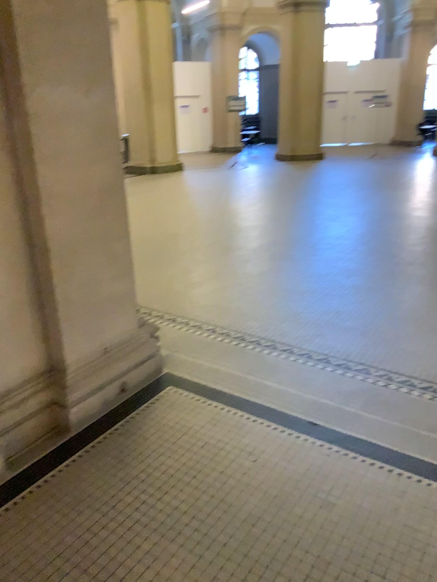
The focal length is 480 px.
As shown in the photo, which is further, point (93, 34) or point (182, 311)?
point (182, 311)

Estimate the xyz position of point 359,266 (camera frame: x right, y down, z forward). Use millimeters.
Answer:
(1422, -186, 4840)

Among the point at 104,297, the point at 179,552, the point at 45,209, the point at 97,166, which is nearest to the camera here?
the point at 179,552

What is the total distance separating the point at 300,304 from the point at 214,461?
6.62ft

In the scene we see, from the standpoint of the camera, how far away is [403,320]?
3.66 m

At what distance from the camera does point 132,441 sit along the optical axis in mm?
2402

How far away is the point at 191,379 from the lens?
117 inches

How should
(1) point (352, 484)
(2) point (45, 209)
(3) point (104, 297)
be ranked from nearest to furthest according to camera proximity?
(1) point (352, 484) < (2) point (45, 209) < (3) point (104, 297)

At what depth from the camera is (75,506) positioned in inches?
78.7

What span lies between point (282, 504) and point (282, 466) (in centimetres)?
24

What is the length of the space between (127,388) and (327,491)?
1245 millimetres

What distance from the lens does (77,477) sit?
2.17 meters

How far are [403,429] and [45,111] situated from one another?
2286 mm

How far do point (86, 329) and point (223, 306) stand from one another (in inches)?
63.0

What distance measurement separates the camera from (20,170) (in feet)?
7.12

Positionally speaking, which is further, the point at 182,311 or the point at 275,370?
the point at 182,311

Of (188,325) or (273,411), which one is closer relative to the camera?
(273,411)

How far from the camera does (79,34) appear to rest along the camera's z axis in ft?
7.32

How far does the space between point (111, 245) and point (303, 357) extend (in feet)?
4.74

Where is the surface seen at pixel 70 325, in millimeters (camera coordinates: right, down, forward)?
(-760, 210, 2502)

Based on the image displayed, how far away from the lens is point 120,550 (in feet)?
5.90

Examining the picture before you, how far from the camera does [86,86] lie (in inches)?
91.3

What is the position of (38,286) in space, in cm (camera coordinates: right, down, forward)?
(-87, 1, 236)
